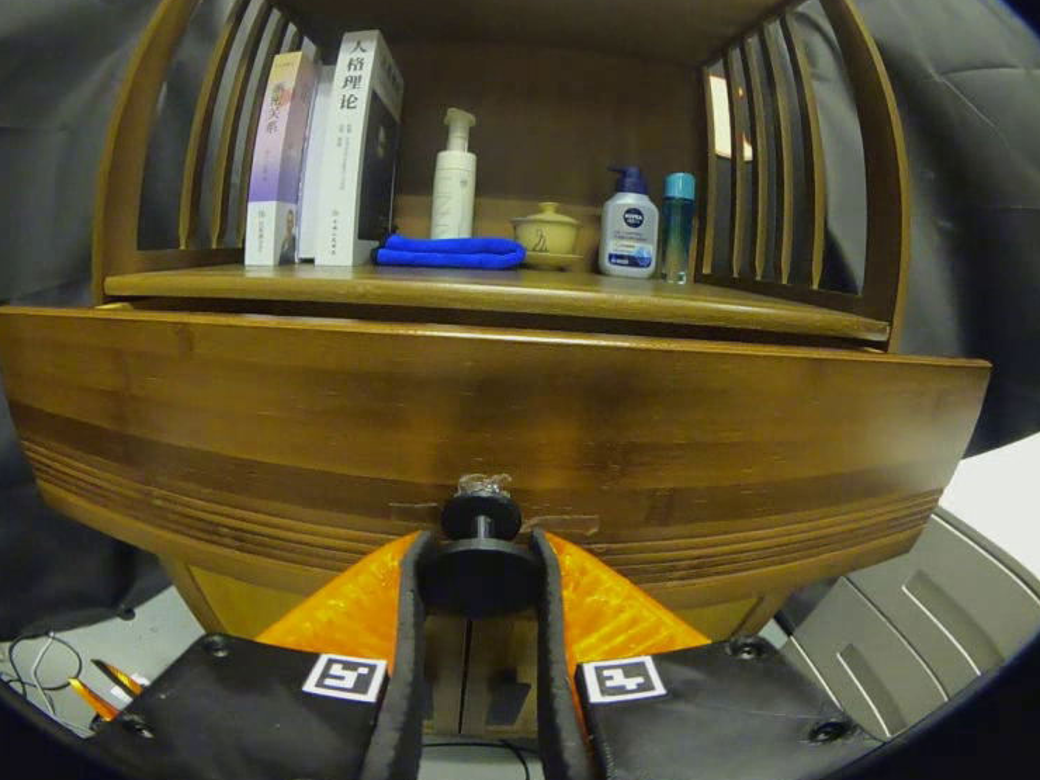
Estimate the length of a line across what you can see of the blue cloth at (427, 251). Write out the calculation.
Real size: about 13.4 cm
Edge pixels: (376, 250), (523, 254)
Apparent size = sqrt((523 - 376)^2 + (254 - 250)^2) = 147 px
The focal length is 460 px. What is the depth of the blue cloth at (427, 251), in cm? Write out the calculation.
Depth = focal length * real size / apparent size = 460 * 13.4 / 147 = 41.9 cm
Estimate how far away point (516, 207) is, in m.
0.548
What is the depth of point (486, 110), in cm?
51.4
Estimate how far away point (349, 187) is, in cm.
35.6
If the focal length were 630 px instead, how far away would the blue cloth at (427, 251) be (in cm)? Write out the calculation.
Depth = focal length * real size / apparent size = 630 * 13.4 / 147 = 57.4 cm
